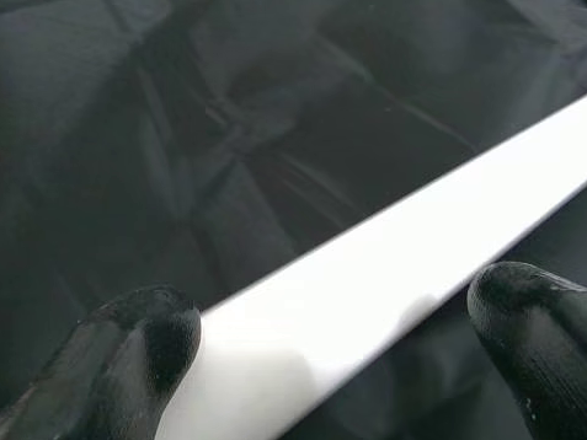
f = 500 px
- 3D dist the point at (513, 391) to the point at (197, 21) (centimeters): 19
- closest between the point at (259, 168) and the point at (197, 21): point at (259, 168)
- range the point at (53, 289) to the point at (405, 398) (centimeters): 10
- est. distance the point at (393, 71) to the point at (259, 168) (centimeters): 9
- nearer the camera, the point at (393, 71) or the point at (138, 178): point at (138, 178)
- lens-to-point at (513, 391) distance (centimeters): 9
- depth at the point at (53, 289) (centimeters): 14
